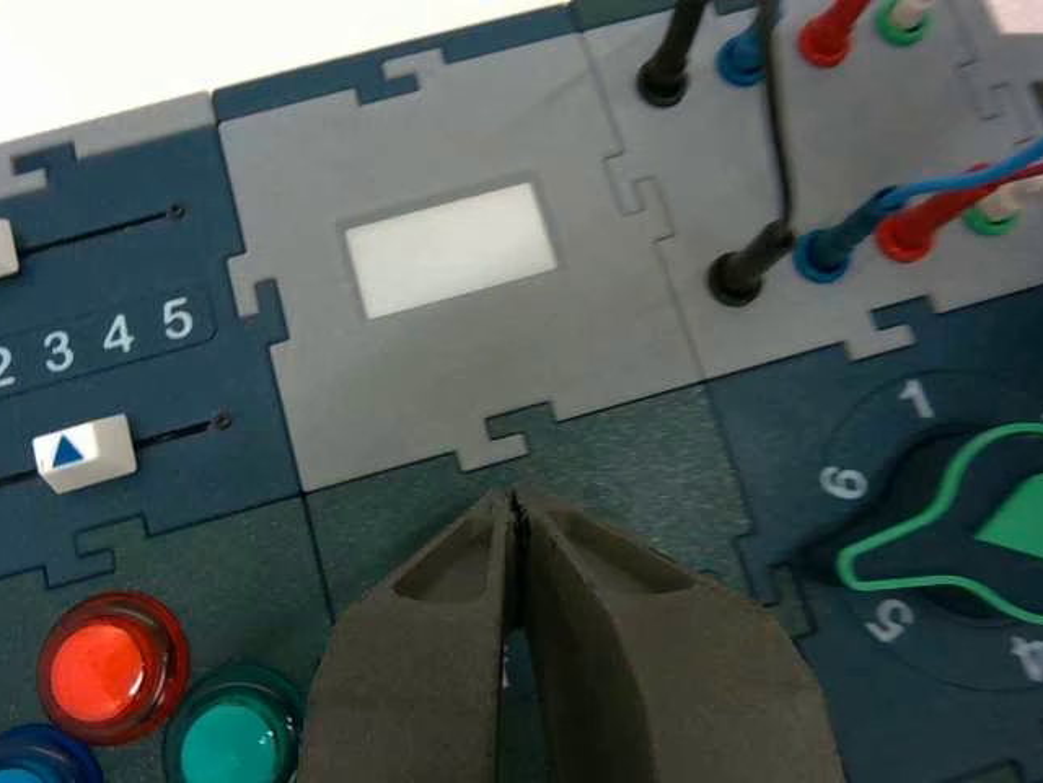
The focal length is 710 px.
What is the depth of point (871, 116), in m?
0.182
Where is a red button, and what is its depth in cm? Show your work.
Position in the image: (113, 659)
Edge pixels: (39, 667), (188, 667)
Span in the image = 188 - 39 = 149 px
Actual span ≈ 3.1 cm
Depth = focal length * actual span / span in the image = 710 * 3.1 / 149 = 14.8 cm
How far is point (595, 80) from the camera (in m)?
0.185
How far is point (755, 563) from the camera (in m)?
0.162
